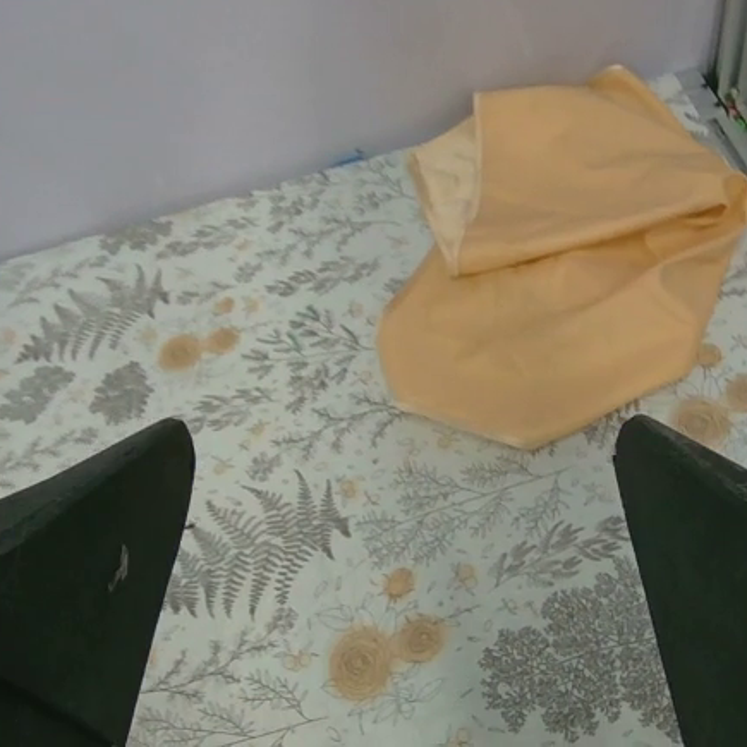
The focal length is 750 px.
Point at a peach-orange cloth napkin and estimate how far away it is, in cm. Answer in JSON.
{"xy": [543, 321], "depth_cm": 58.5}
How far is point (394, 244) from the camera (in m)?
0.669
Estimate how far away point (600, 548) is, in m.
0.484
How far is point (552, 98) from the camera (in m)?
0.690
